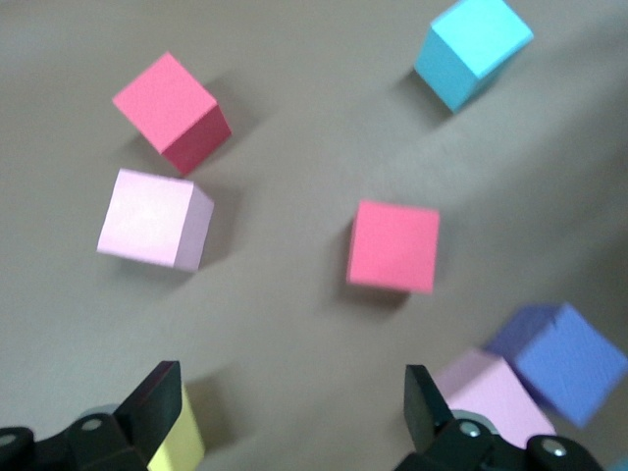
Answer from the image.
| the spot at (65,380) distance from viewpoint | 32 centimetres |
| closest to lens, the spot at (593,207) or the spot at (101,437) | The spot at (101,437) |
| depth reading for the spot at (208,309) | 33 centimetres |
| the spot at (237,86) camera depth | 36 centimetres |
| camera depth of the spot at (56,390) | 32 centimetres |
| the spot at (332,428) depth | 32 centimetres |
